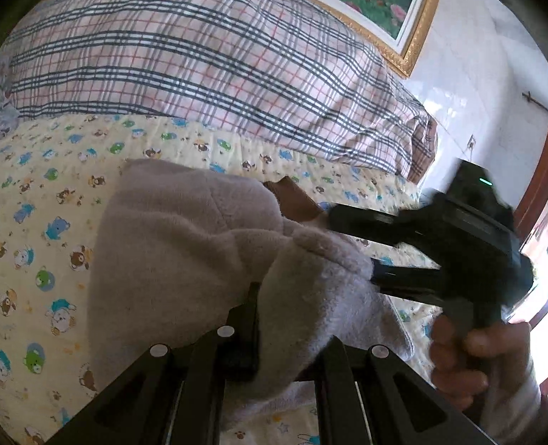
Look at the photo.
Prompt: Tell me how far into the scene the spot at (361, 113) sits, measured from the camera. Answer in cm.
Response: 48

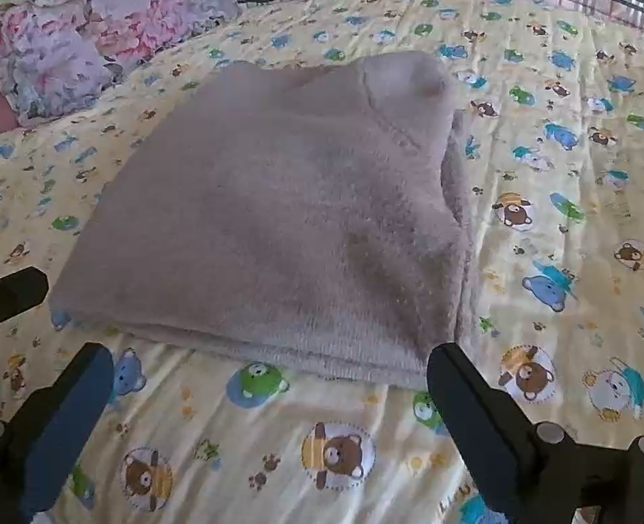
Prompt: Tell me how far into the scene the spot at (432, 440) sits, measured from the camera. Answer in cm.
Response: 16

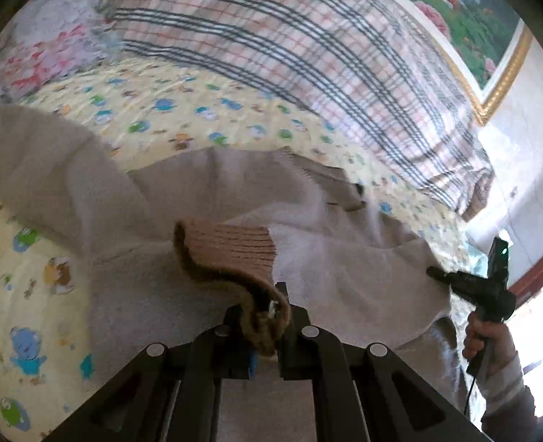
Prompt: Tell me how far into the scene the spot at (349, 81) sits, measured from the camera. Answer in cm.
Response: 37

